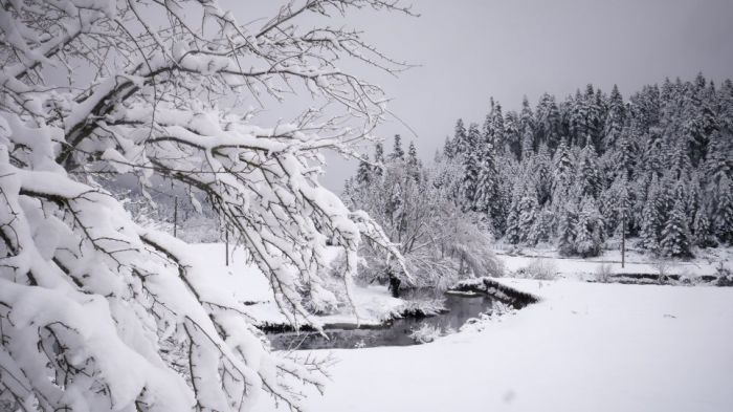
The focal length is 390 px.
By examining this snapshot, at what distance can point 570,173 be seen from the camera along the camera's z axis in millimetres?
66188

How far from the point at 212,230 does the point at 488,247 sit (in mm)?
30012

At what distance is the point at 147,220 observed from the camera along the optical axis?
182 inches

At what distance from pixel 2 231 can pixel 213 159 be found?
35.4 inches

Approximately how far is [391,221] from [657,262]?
33.7m

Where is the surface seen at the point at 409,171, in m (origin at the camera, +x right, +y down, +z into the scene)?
(2.64, -2.10, 23.67)

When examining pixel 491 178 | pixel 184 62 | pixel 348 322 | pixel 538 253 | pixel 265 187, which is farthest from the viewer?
pixel 491 178

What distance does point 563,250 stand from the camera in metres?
48.6

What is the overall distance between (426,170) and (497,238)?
120ft

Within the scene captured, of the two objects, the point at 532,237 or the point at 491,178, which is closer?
the point at 532,237

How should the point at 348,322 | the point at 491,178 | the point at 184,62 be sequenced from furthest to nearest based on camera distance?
the point at 491,178, the point at 348,322, the point at 184,62

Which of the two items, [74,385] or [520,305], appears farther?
[520,305]

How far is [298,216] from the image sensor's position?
94.2 inches

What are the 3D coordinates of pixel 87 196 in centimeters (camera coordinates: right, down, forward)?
(-114, -4, 158)

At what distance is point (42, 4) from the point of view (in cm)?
200

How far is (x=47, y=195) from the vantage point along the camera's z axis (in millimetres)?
1459

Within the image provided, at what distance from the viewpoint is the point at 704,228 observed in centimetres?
4856

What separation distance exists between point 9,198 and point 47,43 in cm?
117

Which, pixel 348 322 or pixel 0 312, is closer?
pixel 0 312

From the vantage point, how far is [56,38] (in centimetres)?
204

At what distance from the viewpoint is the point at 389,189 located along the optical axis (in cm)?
2328

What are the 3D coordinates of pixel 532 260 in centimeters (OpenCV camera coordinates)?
(1471, 483, 3450)

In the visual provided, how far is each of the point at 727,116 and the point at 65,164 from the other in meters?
97.7
